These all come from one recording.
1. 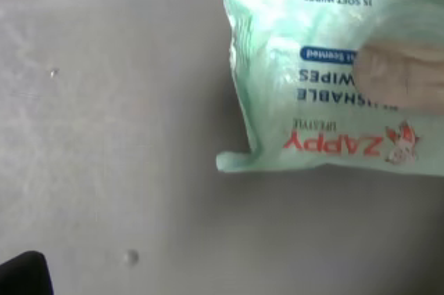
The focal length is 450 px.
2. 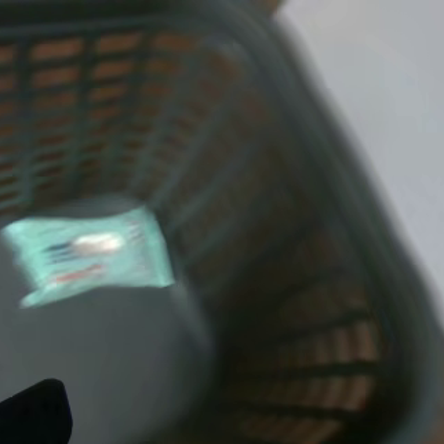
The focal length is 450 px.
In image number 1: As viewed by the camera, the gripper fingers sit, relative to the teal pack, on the left.
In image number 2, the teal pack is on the left.
